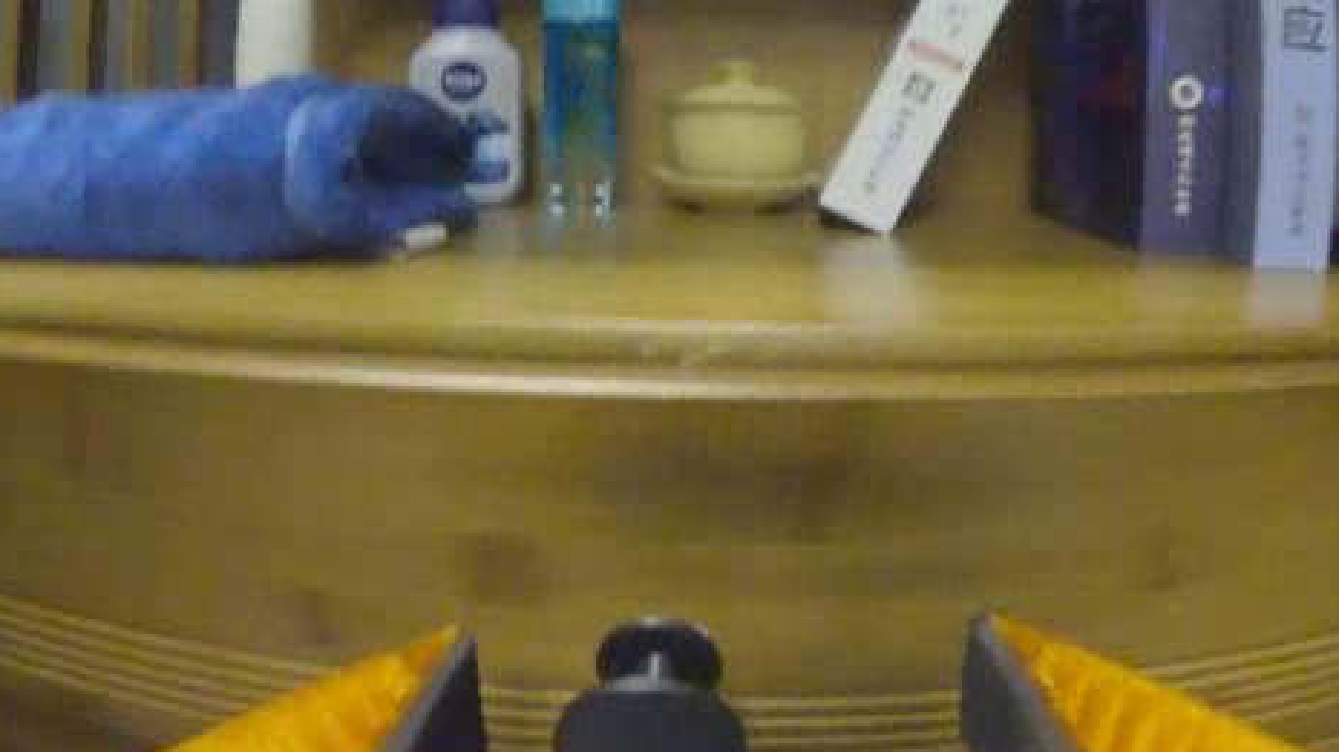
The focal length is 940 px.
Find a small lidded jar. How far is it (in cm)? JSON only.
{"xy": [735, 133], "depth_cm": 43.3}
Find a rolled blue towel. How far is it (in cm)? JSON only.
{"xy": [200, 171], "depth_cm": 24.5}
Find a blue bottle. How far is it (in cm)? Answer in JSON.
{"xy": [580, 79], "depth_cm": 44.9}
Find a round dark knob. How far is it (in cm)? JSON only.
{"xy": [652, 715], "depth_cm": 16.1}
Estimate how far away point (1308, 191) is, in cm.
30.0
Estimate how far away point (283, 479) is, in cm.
19.5
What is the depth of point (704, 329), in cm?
21.0
